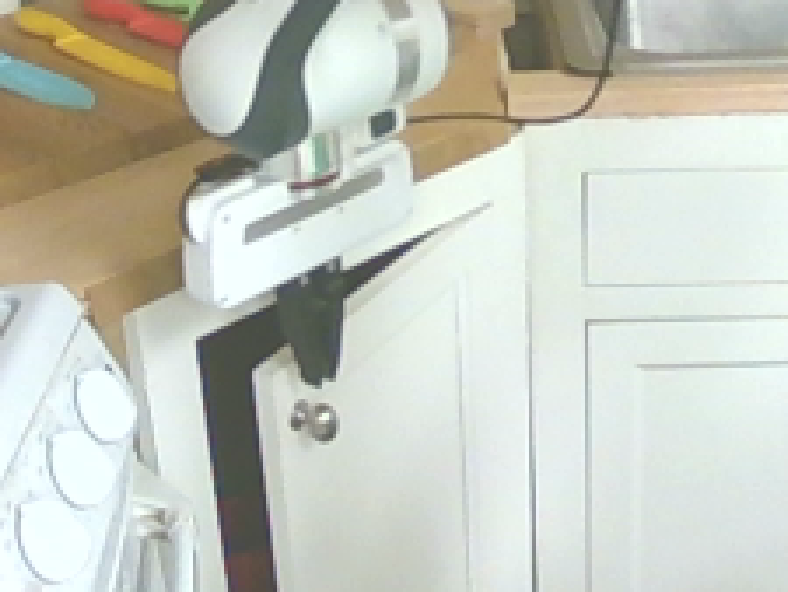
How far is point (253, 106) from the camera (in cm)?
80.3
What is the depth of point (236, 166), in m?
0.951
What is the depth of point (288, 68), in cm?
78.8
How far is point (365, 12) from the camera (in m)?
0.843
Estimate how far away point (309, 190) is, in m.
0.989
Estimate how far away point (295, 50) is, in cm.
77.9
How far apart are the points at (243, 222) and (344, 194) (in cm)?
9.4
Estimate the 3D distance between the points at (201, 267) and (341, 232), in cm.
12.0
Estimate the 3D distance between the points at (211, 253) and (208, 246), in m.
0.005
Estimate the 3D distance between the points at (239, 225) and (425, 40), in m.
0.191
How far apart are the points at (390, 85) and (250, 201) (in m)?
0.148
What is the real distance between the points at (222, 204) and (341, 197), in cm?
11.1
